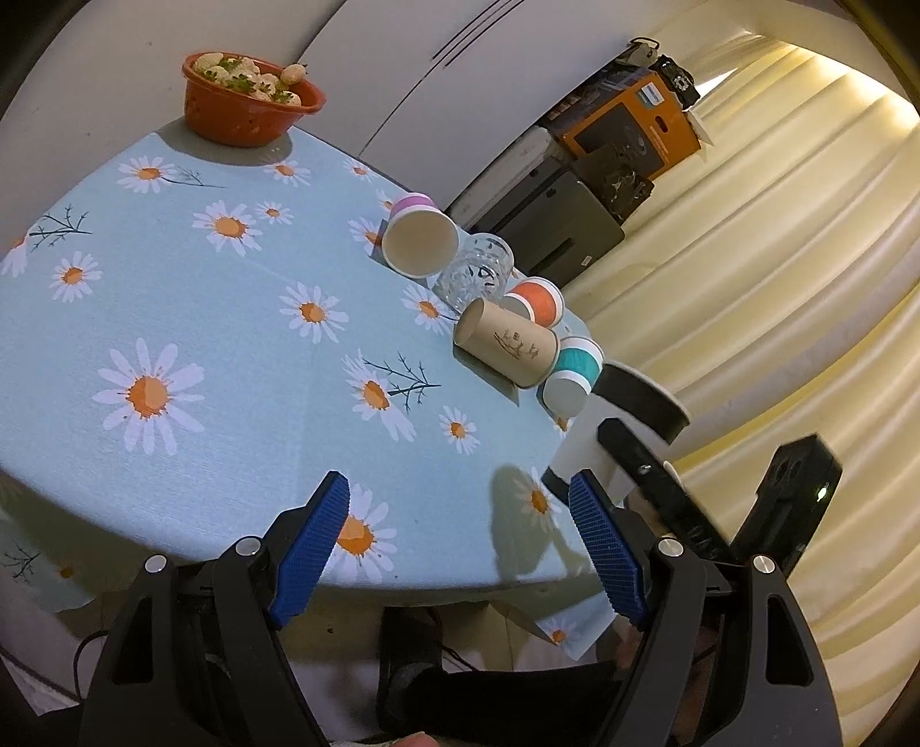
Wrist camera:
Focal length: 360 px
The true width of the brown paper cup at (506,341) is 5.7 centimeters.
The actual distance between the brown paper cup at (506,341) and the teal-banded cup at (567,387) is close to 10.8 centimeters.
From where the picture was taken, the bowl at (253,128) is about 23.8 centimeters away.
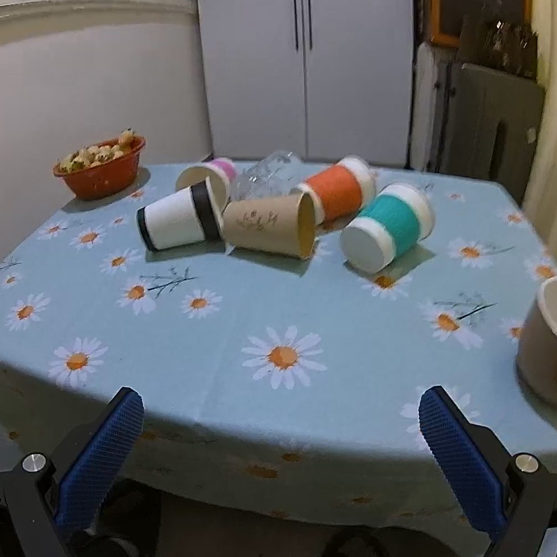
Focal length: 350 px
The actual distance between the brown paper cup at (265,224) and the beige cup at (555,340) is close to 27.6 centimeters.
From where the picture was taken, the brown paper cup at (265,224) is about 33.6 centimeters away.
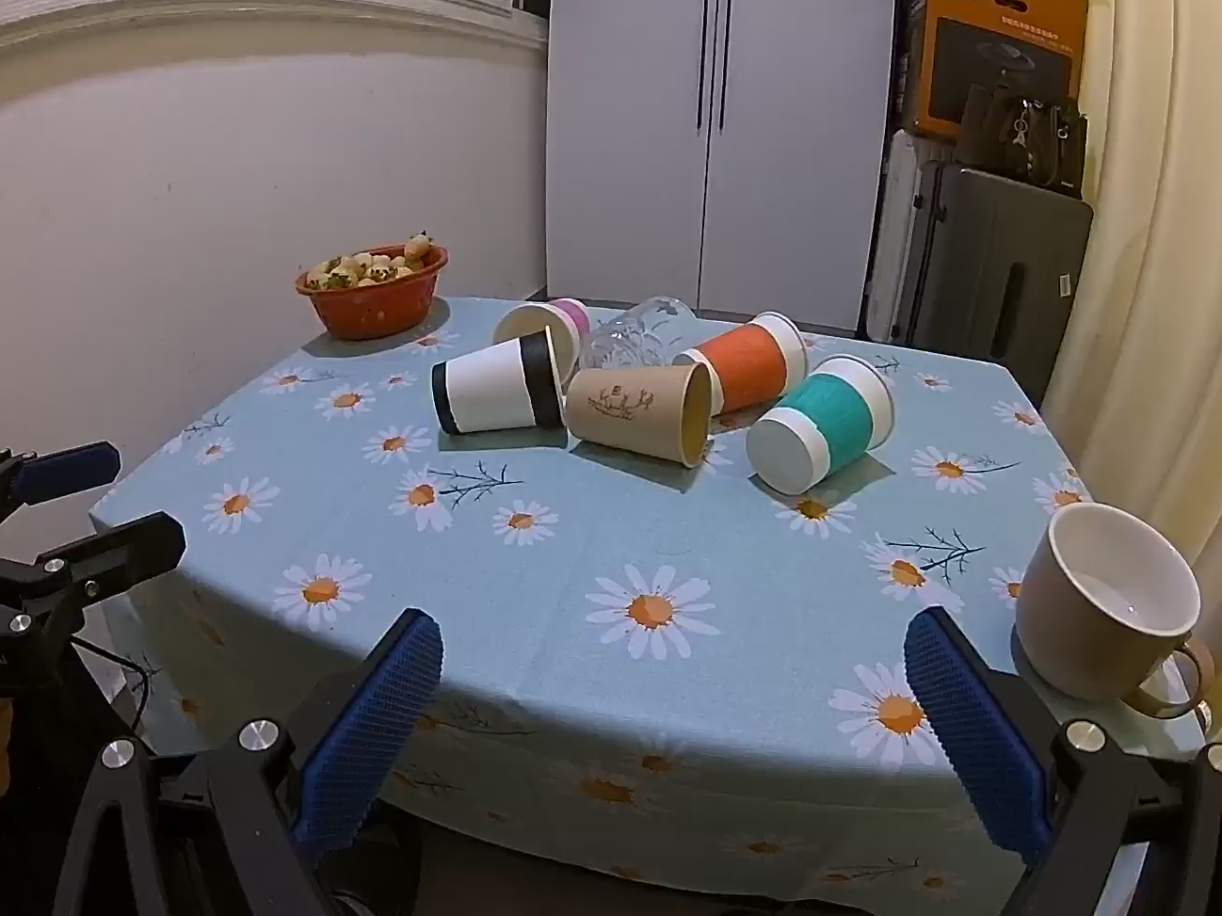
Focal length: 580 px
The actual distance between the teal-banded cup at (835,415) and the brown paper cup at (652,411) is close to 11.6 centimeters.
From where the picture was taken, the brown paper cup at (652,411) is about 36.3 centimeters away.
